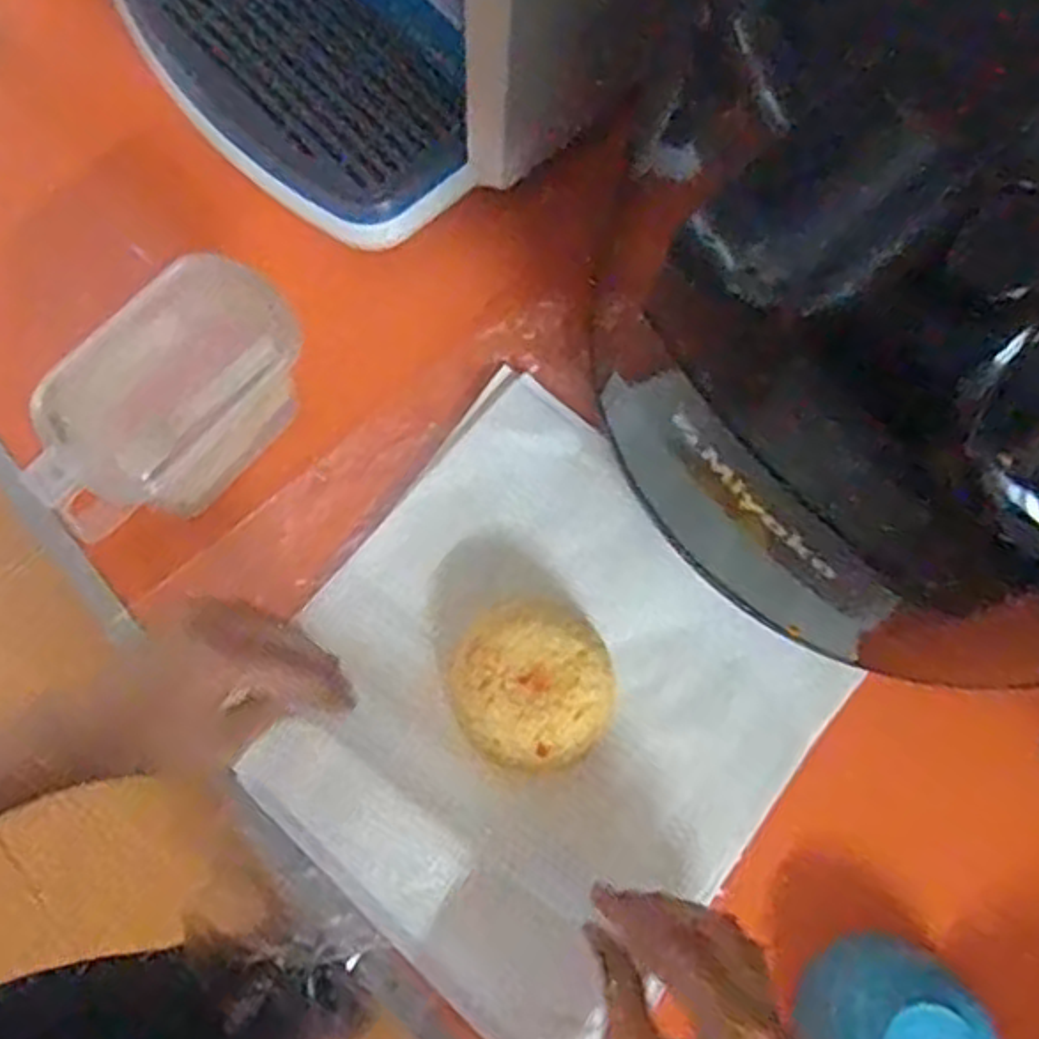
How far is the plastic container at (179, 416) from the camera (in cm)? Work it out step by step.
Edges: (50, 509), (274, 286)
Actual size ≈ 17.1 cm
Size in pixels = √((274 − 50)² + (509 − 286)²) = 316 px
Focal length ≈ 1010 px
Distance from the camera = focal length × actual size / size in pixels = 1010 × 17.1 / 316 = 54.7 cm
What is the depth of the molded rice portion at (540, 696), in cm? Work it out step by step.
Edges: (529, 598), (529, 773)
Actual size ≈ 9.1 cm
Size in pixels = 773 − 598 = 175 px
Distance from the camera = focal length × actual size / size in pixels = 1010 × 9.1 / 175 = 52.5 cm
